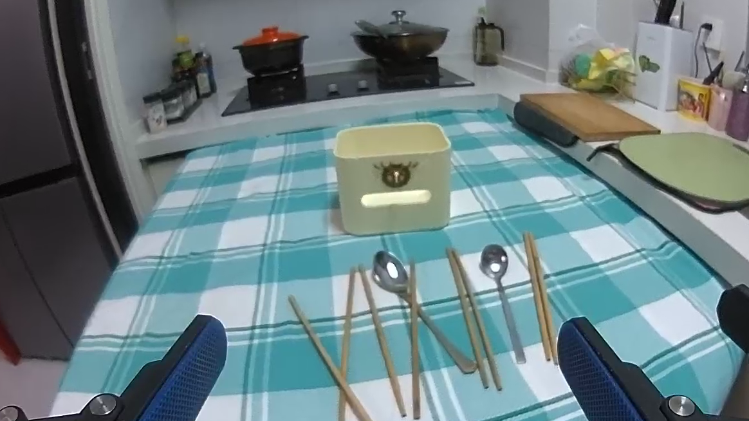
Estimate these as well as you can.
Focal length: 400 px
Q1. Does the cream utensil box at (394, 168) have a width above 10 cm?
A1. Yep

Q2. In the frame, which way do you look from the large spoon at (387, 270) to find the cream utensil box at (394, 168): down or up?
A2. Up

Q3. Relative to where the cream utensil box at (394, 168) is in the frame, is the small spoon at (494, 261) up or down?
A3. Down

